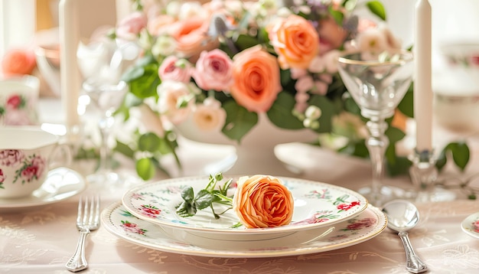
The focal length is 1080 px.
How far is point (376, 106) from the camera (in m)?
1.29
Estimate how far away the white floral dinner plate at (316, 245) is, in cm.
108.1
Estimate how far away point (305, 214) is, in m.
1.15
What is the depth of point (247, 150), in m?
1.41
